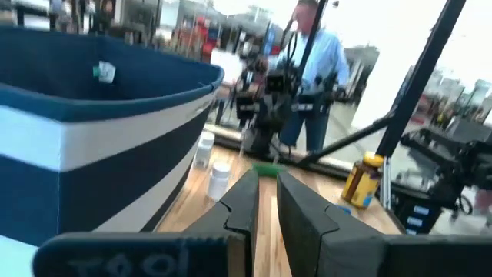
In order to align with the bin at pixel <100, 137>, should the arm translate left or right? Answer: I'd say left.
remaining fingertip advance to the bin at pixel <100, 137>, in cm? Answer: Looks like 3.9 cm.
